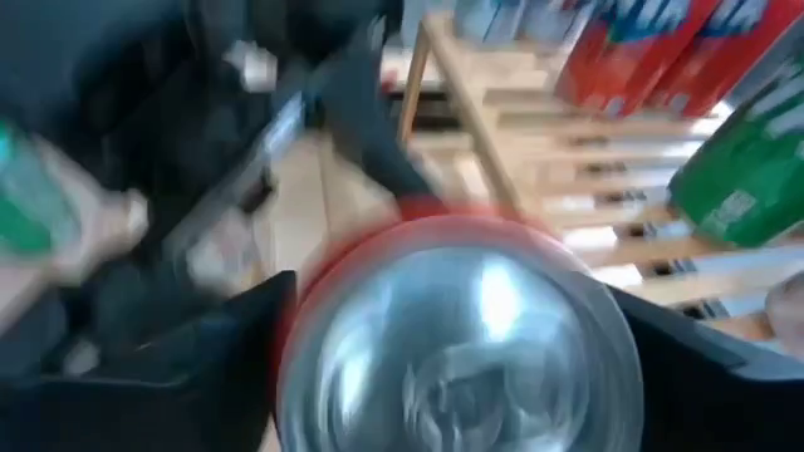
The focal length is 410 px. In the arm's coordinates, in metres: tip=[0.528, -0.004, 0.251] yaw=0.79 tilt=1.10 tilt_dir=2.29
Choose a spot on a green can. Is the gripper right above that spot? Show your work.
Green can: at (738, 183)
Going straight down, the gripper lands at: (399, 397)
Offset right in the picture ≈ 0.177 m
Offset up in the picture ≈ 0.100 m
Picture right, in the arm's axes = (cos(yaw), sin(yaw)) = (cos(0.79), sin(0.79)) = (0.704, 0.710)
Picture up, in the arm's axes = (-sin(yaw), cos(yaw)) = (-0.710, 0.704)
Move = offset right × picture right + offset up × picture up = 0.177 × (0.704, 0.710) + 0.100 × (-0.710, 0.704) = (0.054, 0.196) m
New position = tip + move = (0.528, -0.004) + (0.054, 0.196) = (0.582, 0.192) m
Length of the move = √(0.054² + 0.196²) = 0.203 m
Lined up (within 0.02 m)? 0.203 ≥ 0.02, so no
